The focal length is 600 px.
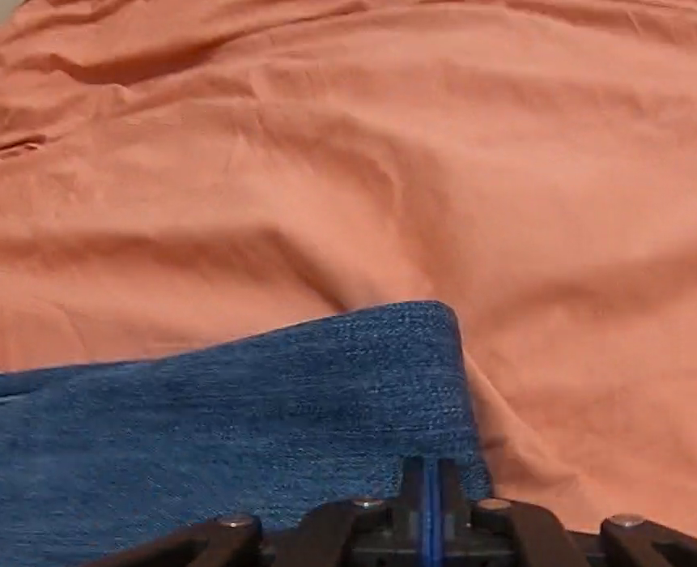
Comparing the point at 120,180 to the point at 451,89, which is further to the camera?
the point at 120,180

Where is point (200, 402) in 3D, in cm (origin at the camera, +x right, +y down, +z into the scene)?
(-4.5, 3.5, 17.5)

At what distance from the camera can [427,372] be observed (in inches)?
5.70

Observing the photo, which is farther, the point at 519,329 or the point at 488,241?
the point at 488,241

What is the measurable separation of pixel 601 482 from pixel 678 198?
0.115 metres

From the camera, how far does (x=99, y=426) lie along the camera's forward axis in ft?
0.620

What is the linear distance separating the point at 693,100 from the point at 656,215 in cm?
10.2

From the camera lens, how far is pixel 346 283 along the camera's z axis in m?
0.204

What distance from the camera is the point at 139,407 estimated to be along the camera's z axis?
18.4 cm

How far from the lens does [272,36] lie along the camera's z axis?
1.866 feet

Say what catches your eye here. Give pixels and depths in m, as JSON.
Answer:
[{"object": "jeans", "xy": [195, 432], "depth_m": 0.172}]

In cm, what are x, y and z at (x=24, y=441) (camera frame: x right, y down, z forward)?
(-12.5, 5.6, 20.0)

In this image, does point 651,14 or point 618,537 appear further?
point 651,14

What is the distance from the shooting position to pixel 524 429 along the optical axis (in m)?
0.137

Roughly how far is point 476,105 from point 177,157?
197mm

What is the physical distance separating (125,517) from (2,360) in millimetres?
140

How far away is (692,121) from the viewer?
0.225m

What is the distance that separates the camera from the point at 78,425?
193mm
